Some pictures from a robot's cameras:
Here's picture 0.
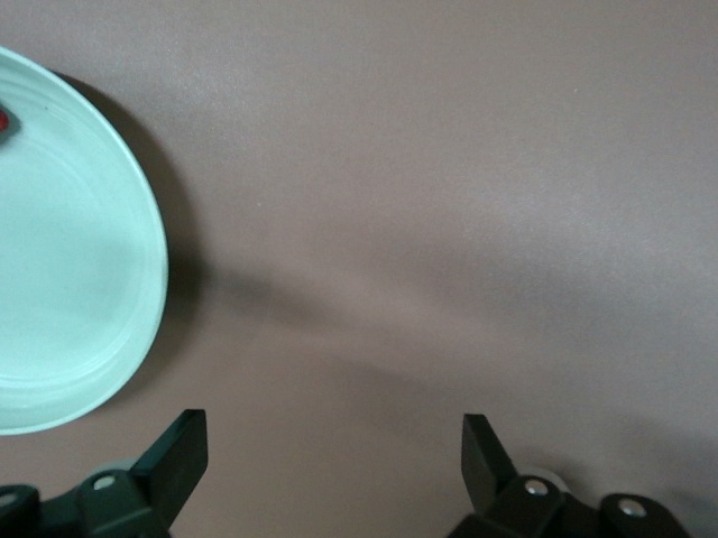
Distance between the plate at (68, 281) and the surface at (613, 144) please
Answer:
around 305 mm
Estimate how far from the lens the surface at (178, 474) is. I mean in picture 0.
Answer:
around 128 mm
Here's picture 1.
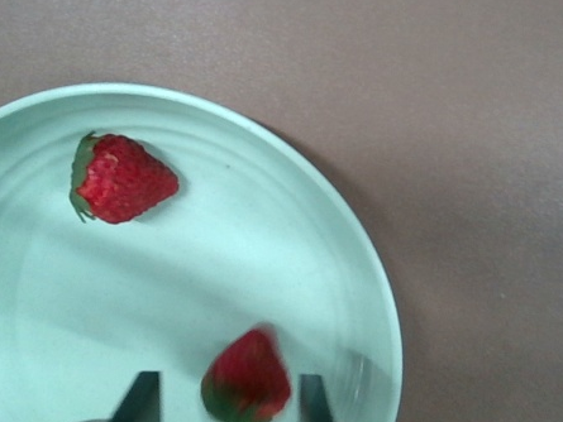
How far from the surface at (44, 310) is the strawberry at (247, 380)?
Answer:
around 91 mm
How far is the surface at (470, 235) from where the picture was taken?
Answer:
around 182 mm
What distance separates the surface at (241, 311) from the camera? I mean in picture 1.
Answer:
around 191 mm
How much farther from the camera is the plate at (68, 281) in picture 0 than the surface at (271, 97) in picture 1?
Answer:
57 mm
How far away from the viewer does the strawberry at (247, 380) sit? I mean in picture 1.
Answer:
around 175 mm
